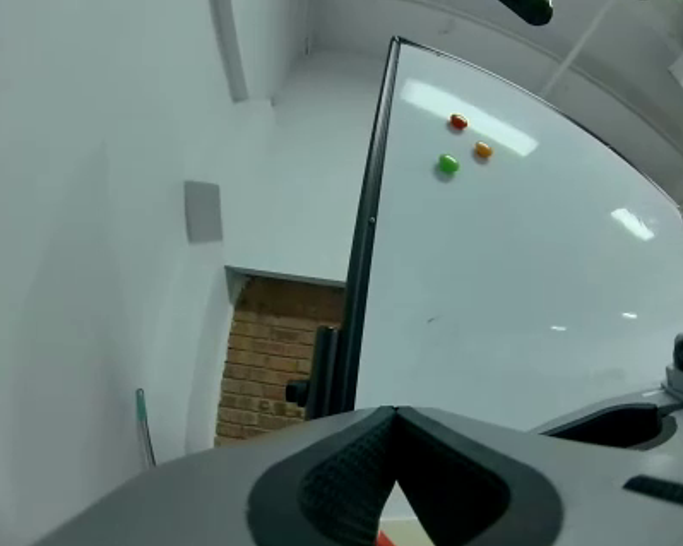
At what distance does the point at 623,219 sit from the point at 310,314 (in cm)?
102.4

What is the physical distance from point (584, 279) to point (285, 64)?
1.68m

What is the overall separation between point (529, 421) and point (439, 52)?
0.65m

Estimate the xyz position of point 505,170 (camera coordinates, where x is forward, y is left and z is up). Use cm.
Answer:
(31.2, -23.0, 15.3)

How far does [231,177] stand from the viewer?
0.94m

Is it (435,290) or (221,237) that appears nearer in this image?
(435,290)

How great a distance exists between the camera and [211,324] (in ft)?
2.94

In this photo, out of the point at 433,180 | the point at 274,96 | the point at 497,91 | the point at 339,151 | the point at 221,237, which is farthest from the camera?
the point at 274,96

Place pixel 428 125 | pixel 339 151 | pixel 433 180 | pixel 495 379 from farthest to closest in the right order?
pixel 339 151
pixel 428 125
pixel 433 180
pixel 495 379

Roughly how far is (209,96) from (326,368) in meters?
1.10

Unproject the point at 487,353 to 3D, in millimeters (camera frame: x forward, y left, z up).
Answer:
(223, -142, -81)

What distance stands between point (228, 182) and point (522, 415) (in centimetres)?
105.7

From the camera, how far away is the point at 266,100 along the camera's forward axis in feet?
3.71

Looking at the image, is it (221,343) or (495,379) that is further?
(221,343)

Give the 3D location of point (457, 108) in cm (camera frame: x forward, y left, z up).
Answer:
(34.8, -17.5, 26.7)

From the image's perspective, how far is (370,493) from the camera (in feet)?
0.24

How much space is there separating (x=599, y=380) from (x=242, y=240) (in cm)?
109.4

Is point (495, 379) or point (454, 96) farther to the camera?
point (454, 96)

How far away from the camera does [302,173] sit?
111.4cm

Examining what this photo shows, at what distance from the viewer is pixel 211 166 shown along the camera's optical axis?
2.996 ft

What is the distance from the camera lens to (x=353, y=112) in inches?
49.80

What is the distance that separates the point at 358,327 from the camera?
219 millimetres

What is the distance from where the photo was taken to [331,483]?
0.06m
